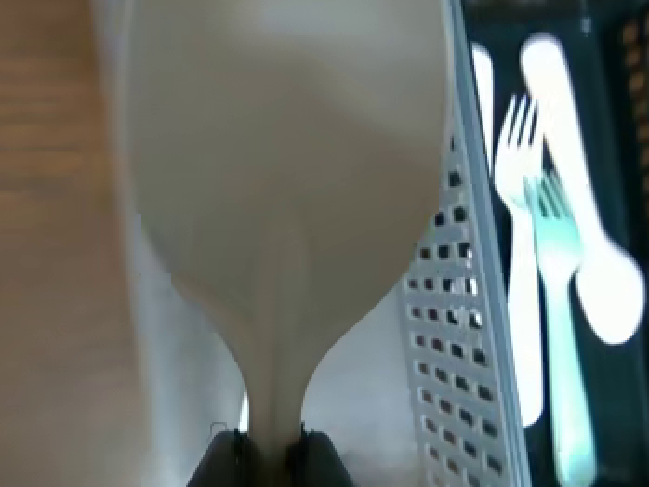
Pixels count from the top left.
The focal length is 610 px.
Question: From the camera, how far is the spot at pixel (346,376)?
Answer: The camera is 29.7 cm from the spot at pixel (346,376).

Question: Need the closer of the spot at pixel (493,62) and the spot at pixel (503,422) to the camera.
Answer: The spot at pixel (503,422) is in front.

Question: Is the spot at pixel (402,409) nearer to the camera than the spot at pixel (476,324), or the other way round?
Answer: The spot at pixel (476,324) is closer to the camera.

Question: What is the depth value of the spot at pixel (125,454)?
Answer: Close to 27.9 cm.

Question: Find the depth of the spot at pixel (183,393).
Answer: I'd say 28.5 cm.

